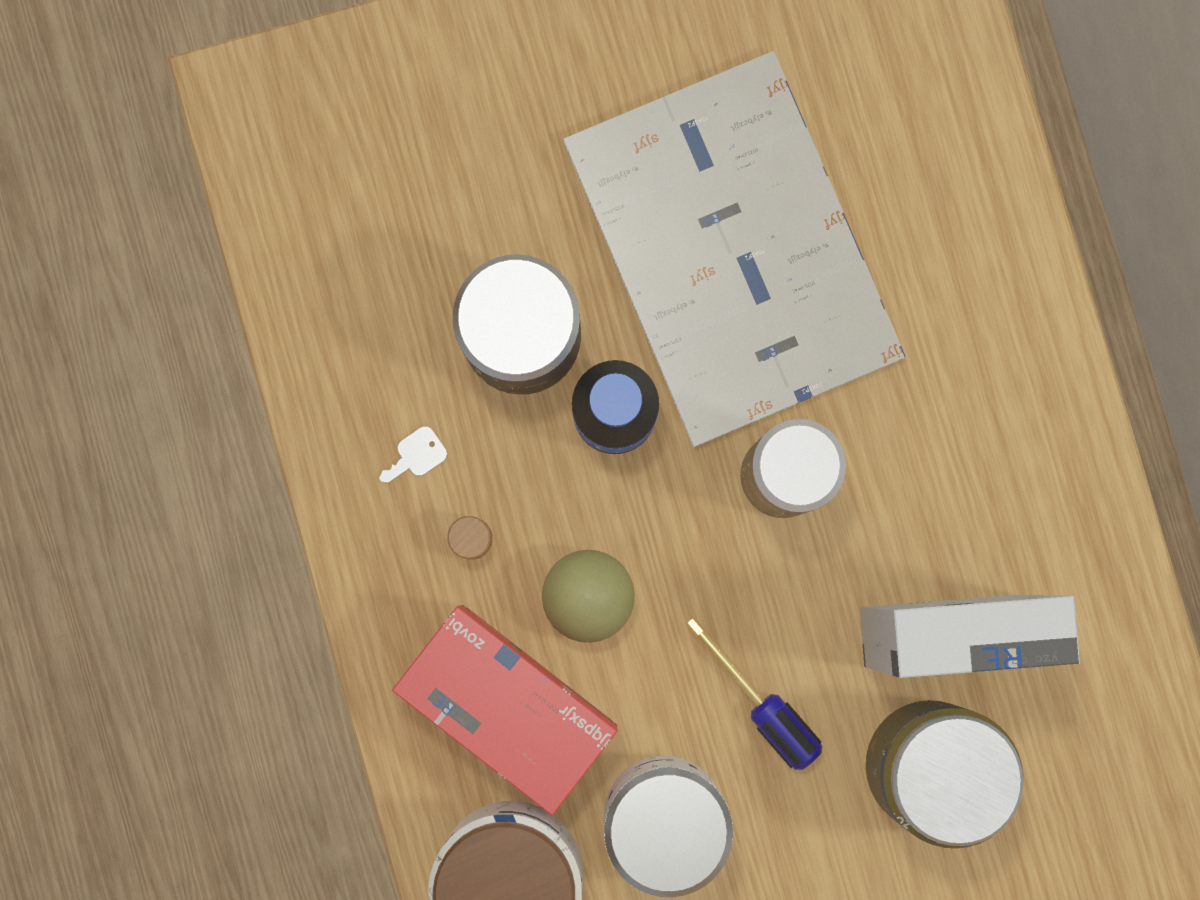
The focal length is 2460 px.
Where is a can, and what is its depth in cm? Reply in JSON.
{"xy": [518, 324], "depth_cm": 142.3}
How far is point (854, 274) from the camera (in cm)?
152.2
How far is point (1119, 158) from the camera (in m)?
2.122
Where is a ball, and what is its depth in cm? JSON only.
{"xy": [588, 596], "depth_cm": 146.8}
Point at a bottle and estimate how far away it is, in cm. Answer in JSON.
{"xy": [615, 406], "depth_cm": 142.2}
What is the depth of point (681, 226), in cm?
152.4
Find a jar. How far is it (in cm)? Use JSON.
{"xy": [944, 773], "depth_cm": 139.4}
